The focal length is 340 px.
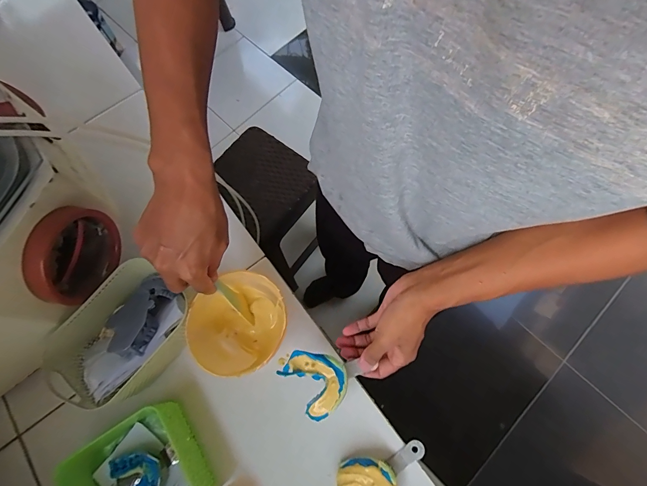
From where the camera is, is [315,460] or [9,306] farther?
[315,460]

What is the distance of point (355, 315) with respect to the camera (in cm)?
125.6

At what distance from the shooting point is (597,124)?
0.171 metres

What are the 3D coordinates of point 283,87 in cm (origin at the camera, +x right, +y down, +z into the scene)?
(-18.6, -72.4, 160.4)

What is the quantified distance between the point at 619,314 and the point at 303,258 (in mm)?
1161

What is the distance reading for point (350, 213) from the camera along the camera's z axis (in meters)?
0.415

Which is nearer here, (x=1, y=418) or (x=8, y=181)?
(x=8, y=181)

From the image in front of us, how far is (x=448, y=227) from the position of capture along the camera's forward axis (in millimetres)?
331

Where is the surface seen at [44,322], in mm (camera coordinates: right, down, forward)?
(-325, 92, 400)

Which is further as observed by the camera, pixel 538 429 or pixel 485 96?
pixel 538 429

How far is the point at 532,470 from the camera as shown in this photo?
1.131 metres

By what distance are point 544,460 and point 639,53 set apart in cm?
143.0

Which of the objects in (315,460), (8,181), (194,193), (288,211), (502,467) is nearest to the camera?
(194,193)

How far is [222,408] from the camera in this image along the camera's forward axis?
470 millimetres

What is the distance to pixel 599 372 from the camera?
1206 mm

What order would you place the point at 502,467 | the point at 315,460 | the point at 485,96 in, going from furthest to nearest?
the point at 502,467 > the point at 315,460 > the point at 485,96

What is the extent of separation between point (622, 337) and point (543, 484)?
1.928ft

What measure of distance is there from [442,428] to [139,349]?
126.6 centimetres

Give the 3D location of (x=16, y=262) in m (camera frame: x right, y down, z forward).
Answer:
(-0.320, 0.021, 0.358)

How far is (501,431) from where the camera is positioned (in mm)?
1167

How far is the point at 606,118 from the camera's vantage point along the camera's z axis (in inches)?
6.54

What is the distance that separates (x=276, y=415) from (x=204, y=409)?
9.7cm

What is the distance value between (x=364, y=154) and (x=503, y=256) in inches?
7.19
